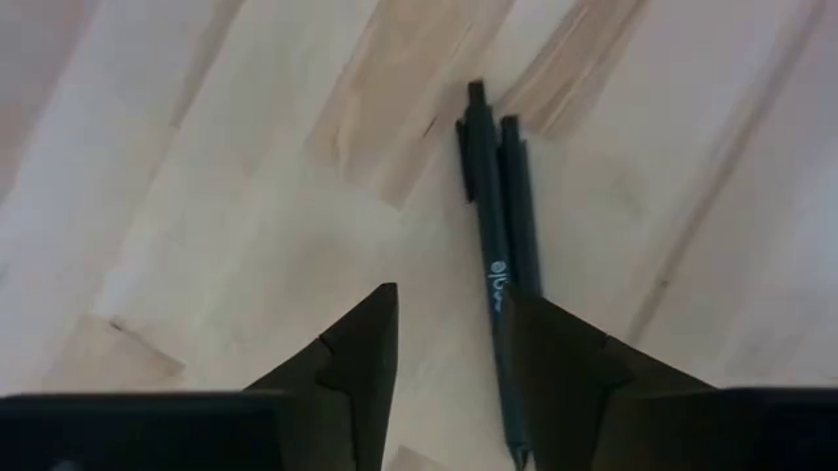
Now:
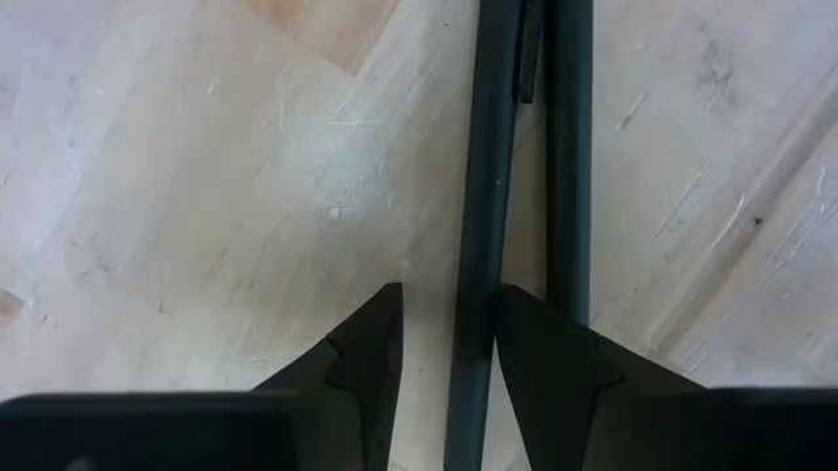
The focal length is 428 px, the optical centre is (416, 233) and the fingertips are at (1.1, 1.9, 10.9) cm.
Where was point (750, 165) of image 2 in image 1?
[655, 249]
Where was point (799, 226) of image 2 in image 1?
[691, 285]
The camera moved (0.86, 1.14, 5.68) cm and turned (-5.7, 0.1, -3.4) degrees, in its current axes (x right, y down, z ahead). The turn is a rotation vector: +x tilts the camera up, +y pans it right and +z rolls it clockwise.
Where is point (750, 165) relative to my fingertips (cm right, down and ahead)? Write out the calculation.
Match in image 1: (655, 249)
Lens distortion: small
Without the rotation = (655, 249) rotated by (5.7, -0.1, 3.4) degrees = (654, 221)
Shift in x = 654 − 750 = -96 px
Pixels from centre = 654 − 416 = 238 px
Depth = (focal length × move right − pixels from centre × move ahead) ÷ shift = (428 × 0.86 − 238 × 5.68) ÷ (-96) = (368.08 − 1351.84) ÷ (-96) = -983.76 ÷ (-96) = 10.2 cm
Right of the camera = (x − centre x) × depth ÷ focal length = (750 − 416) × 10.2 ÷ 428 = 8.0 cm
Down from the camera = (y − centre y) × depth ÷ focal length = (165 − 233) × 10.2 ÷ 428 = -1.6 cm
From the fingertips = (right, down, depth) − fingertips = (8.0, -1.6, 10.2) − (1.1, 1.9, 10.9) = (6.9, -3.5, -0.7) cm
Is that point where the fingertips would close? no
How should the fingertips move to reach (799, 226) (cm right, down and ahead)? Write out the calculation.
Match in image 1: (691, 285)
Lens distortion: small
Without the rotation = (691, 285) rotated by (5.7, -0.1, 3.4) degrees = (685, 258)
Shift in x = 685 − 799 = -114 px
Pixels from centre = 685 − 416 = 269 px
Depth = (focal length × move right − pixels from centre × move ahead) ÷ shift = (428 × 0.86 − 269 × 5.68) ÷ (-114) = (368.08 − 1527.92) ÷ (-114) = -1159.84 ÷ (-114) = 10.2 cm
Right of the camera ≈ 9.3 cm
Down from the camera ≈ -0.1 cm
From the fingertips = (right, down, depth) − fingertips = (9.3, -0.1, 10.2) − (1.1, 1.9, 10.9) = (8.2, -2.0, -0.7) cm
Is that point where the fingertips would close? no
